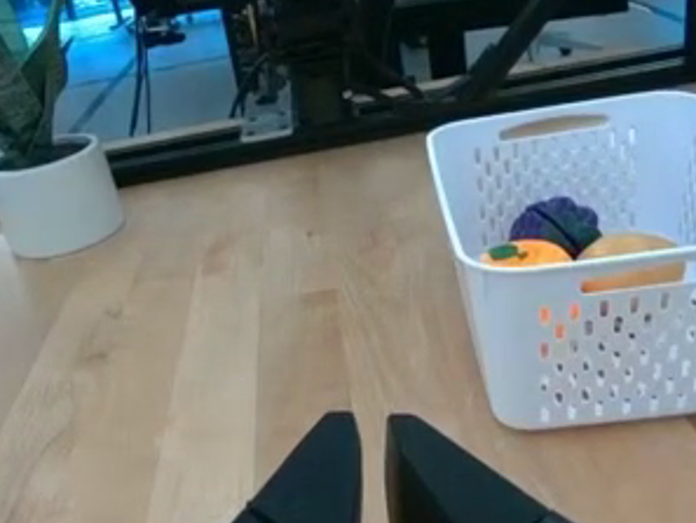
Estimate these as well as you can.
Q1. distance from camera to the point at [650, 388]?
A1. 12.7 inches from the camera.

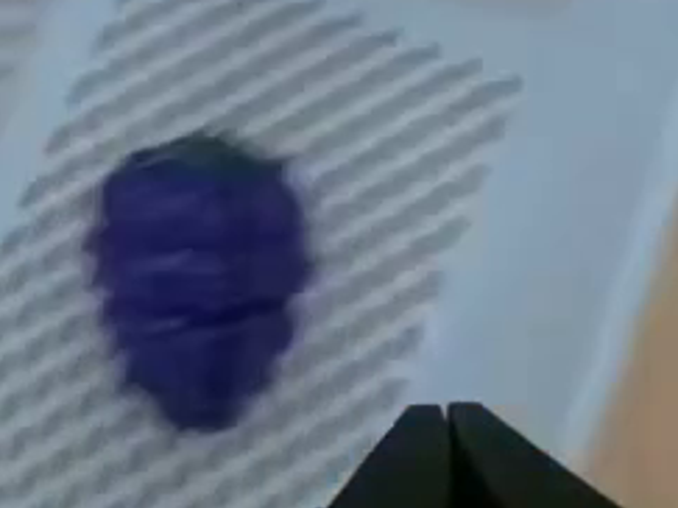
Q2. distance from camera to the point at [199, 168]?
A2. 7.2 inches from the camera.

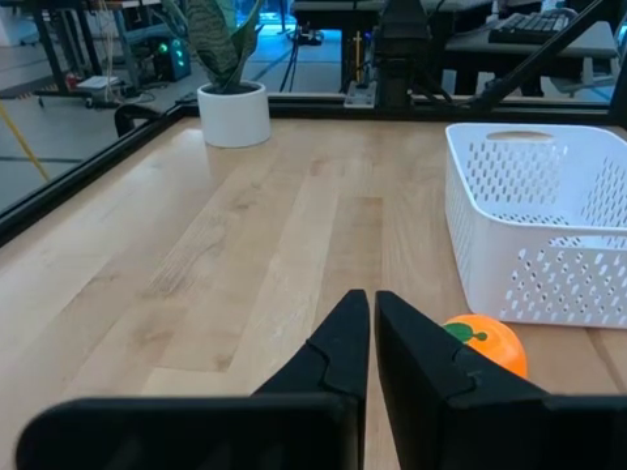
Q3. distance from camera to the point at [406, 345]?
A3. 2.9 inches from the camera.

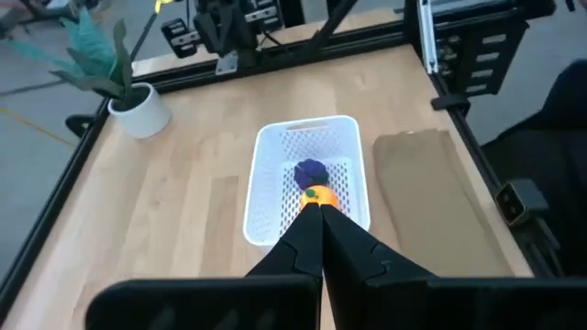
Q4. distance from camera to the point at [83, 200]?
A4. 21.8 inches from the camera.

